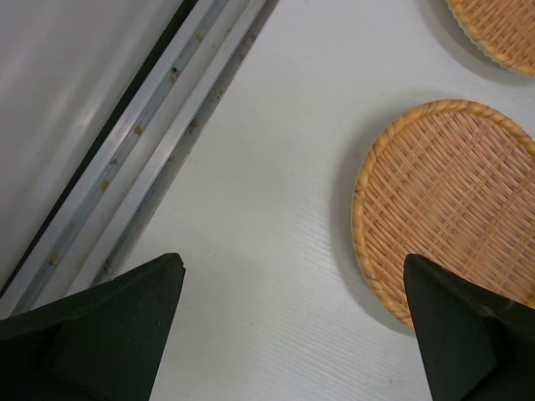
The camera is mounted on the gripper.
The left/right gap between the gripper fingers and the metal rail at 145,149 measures 11.2 cm left.
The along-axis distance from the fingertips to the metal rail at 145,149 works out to 12.7 cm.
